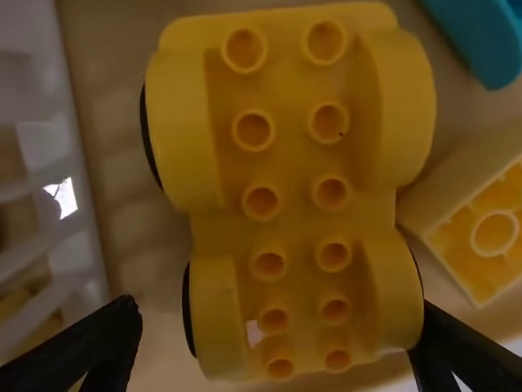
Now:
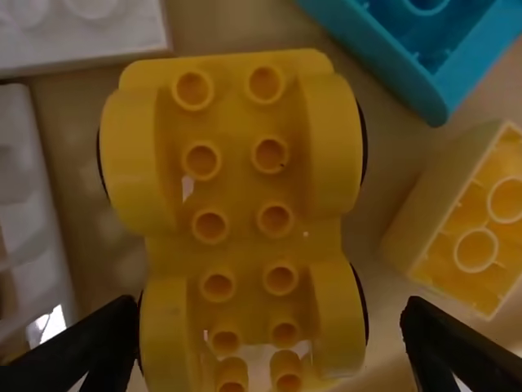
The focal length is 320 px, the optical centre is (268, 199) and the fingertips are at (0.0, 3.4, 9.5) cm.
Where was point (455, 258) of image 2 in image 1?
[472, 236]
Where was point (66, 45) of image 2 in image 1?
out of view
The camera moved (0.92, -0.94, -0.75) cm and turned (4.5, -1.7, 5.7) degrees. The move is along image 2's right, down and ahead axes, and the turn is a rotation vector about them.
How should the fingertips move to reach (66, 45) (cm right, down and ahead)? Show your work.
Same point in image 1: out of view, so can't triangulate
Estimated depth ≈ 7.8 cm
Right of the camera = (x − centre x) × depth / focal length = (66 − 268) × 7.8 / 320 = -4.9 cm
Down from the camera = (y − centre y) × depth / focal length = (45 − 199) × 7.8 / 320 = -3.8 cm
Offset = (right, down, depth) − fingertips = (-4.9, -3.8, 7.8) − (0.0, 3.4, 9.5) = (-4.9, -7.2, -1.7) cm
Is that point where the fingertips would close? no
